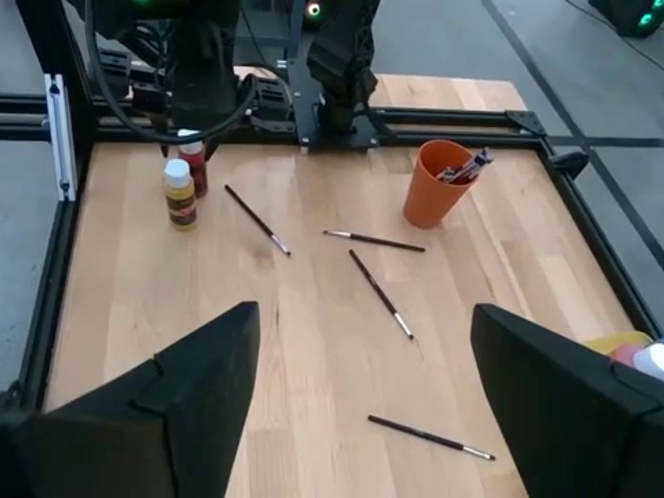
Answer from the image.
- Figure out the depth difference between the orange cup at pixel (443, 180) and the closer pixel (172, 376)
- Something like 50.9 centimeters.
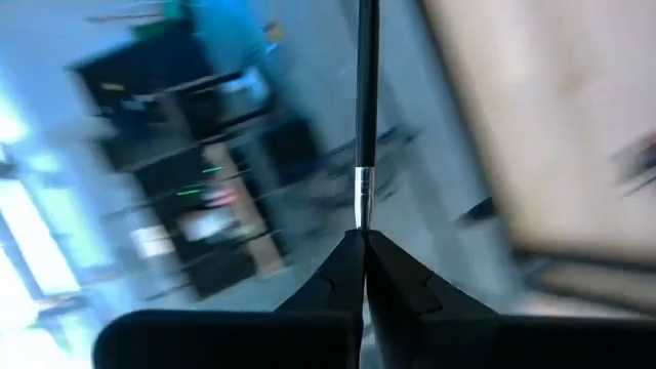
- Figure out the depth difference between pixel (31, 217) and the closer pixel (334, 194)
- Something like 57.5 centimeters.
